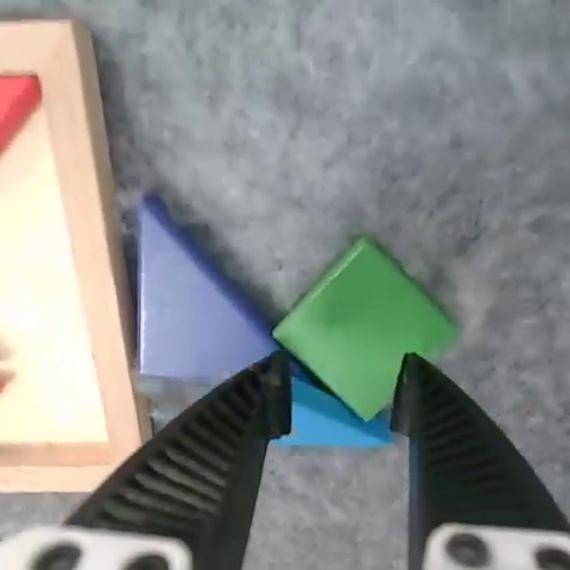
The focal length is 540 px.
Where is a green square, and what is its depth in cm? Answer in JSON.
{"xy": [366, 315], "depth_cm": 14.4}
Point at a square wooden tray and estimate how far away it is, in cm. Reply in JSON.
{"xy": [36, 282], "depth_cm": 14.2}
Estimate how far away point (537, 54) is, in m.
0.125
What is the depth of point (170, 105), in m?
0.129
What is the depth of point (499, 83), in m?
0.127
